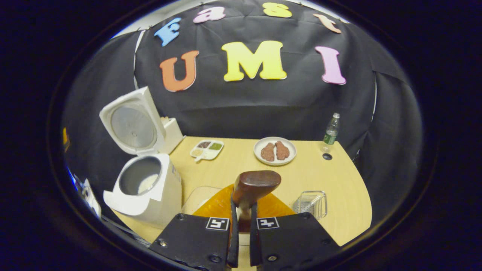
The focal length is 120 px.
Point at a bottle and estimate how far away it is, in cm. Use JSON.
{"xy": [333, 125], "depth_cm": 43.4}
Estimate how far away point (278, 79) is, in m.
0.59
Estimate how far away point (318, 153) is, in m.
0.51
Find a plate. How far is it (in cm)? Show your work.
Pixel: (272, 139)
Opposite edges: (253, 151), (296, 151)
Span in pixels = 296 − 253 = 43 px
Actual span ≈ 20.4 cm
Depth = focal length × actual span / span in pixels = 120 × 20.4 / 43 = 56.9 cm
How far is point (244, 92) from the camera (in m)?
0.66
